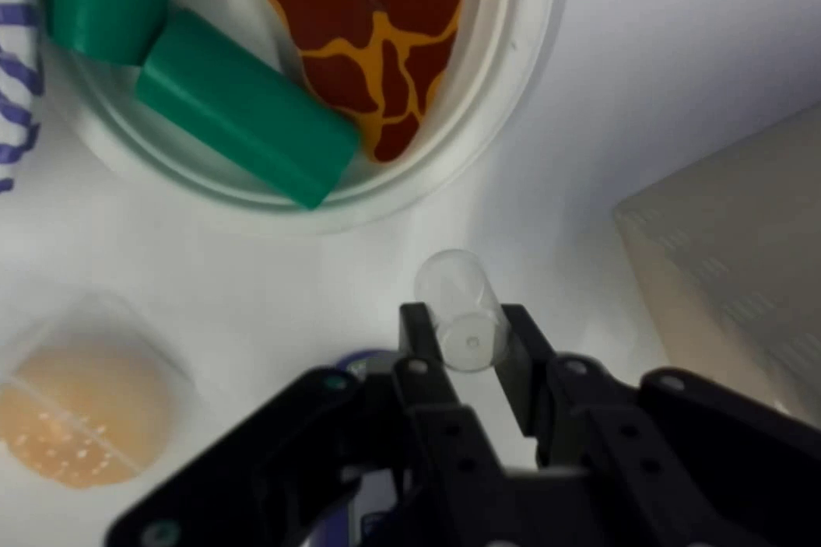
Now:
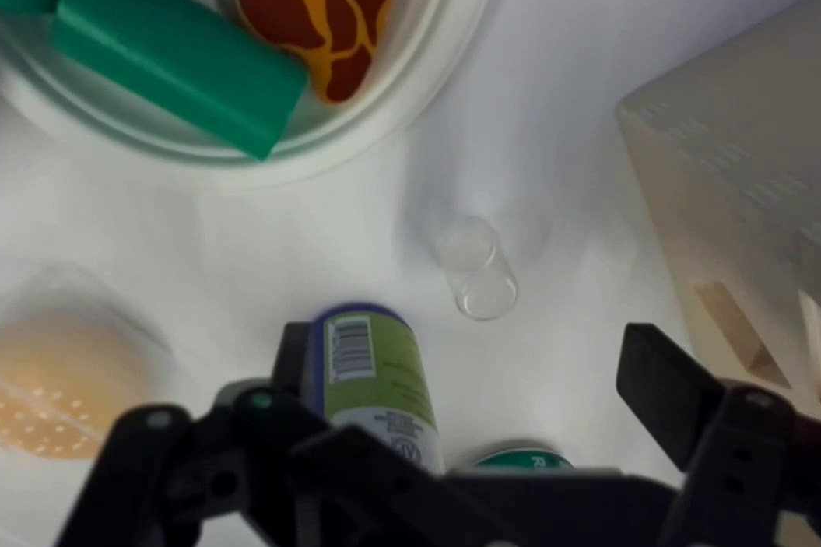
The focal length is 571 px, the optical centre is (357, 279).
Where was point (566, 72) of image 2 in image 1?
[595, 149]
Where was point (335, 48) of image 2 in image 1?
[386, 114]
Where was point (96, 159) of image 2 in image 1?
[153, 198]
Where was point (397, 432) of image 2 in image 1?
hidden
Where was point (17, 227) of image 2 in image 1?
[66, 255]
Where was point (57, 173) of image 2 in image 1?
[111, 207]
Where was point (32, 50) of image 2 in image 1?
[110, 96]
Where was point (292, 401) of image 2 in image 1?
on the gripper
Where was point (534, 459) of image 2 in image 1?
hidden
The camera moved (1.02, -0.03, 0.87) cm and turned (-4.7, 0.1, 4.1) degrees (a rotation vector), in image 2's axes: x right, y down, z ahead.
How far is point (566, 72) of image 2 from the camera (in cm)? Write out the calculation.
Same point in image 1: (595, 149)
Lens distortion: small
Without the rotation = (595, 149) rotated by (4.7, -0.1, -4.1) degrees = (588, 82)
Parallax in x = 588 - 566 = 22 px
Pixels from centre = 588 - 357 = 231 px
Depth = (focal length * move right - pixels from centre * move ahead) / parallax = (571 * 1.02 - 231 * 0.87) / 22 = (582.42 - 200.97) / 22 = 381.45 / 22 = 17.3 cm
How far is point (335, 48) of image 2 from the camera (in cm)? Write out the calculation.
Same point in image 1: (386, 114)
Lens distortion: small
Without the rotation = (386, 114) rotated by (4.7, -0.1, -4.1) degrees = (372, 60)
Parallax in x = 372 - 335 = 37 px
Pixels from centre = 372 - 357 = 15 px
Depth = (focal length * move right - pixels from centre * move ahead) / parallax = (571 * 1.02 - 15 * 0.87) / 37 = (582.42 - 13.05) / 37 = 569.37 / 37 = 15.4 cm
